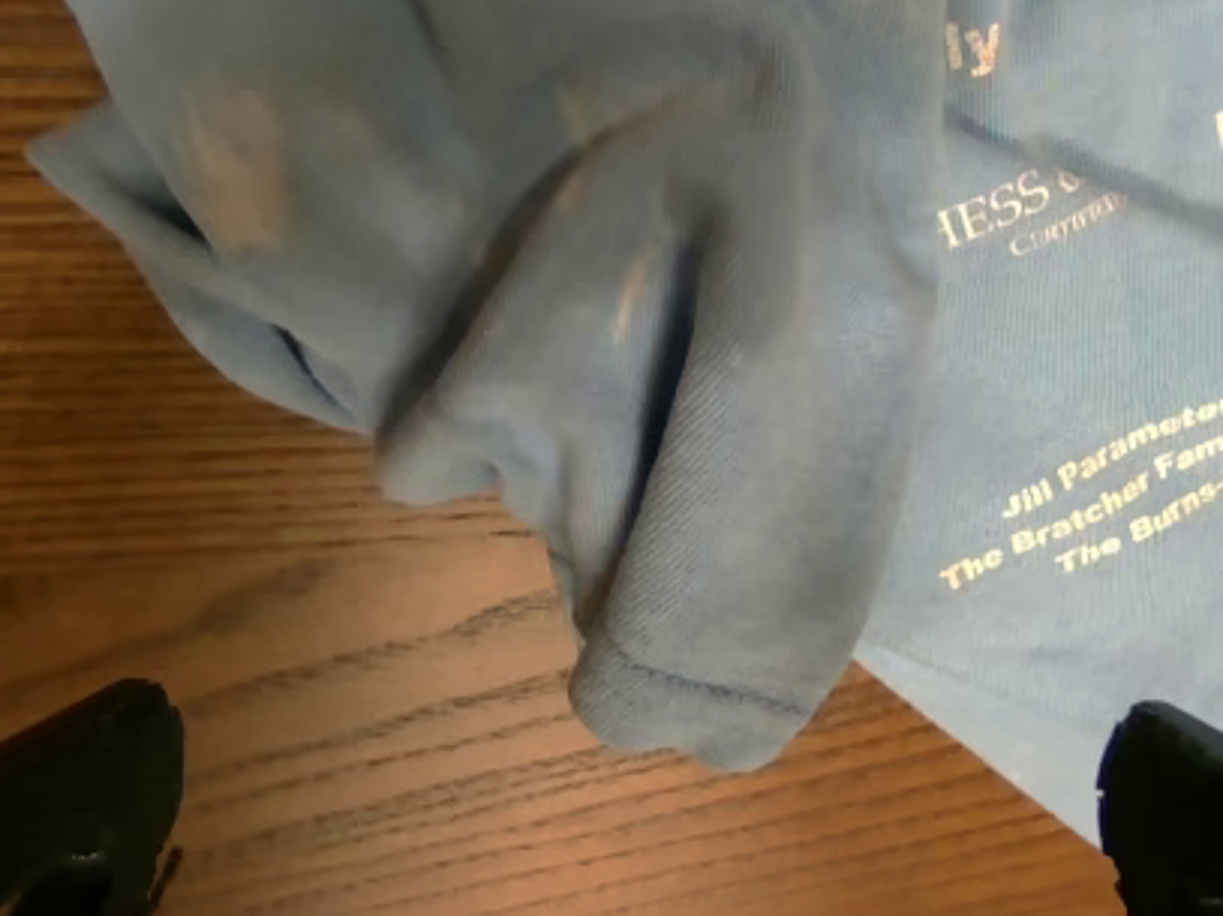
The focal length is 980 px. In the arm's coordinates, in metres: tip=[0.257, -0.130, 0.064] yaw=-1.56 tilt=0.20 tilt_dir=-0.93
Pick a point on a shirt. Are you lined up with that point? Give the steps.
Shirt: pixel (677, 451)
Spot straight below the gripper: (598, 556)
Gap right in the picture: about 0.009 m
Gap up in the picture: about 0.016 m
Picture right, in the arm's axes = (cos(yaw), sin(yaw)) = (cos(-1.56), sin(-1.56)) = (0.011, -1.000)
Picture up, in the arm's axes = (-sin(yaw), cos(yaw)) = (1.000, 0.011)
Move = gap right * picture right + gap up * picture up = 0.009 * (0.011, -1.000) + 0.016 * (1.000, 0.011) = (0.016, -0.009) m
Target = tip + move = (0.257, -0.130) + (0.016, -0.009) = (0.273, -0.139) m
Distance to move = sqrt(0.016^2 + (-0.009)^2) = 0.018 m
Lined up (within 0.02 m)? 0.018 < 0.02, so yes
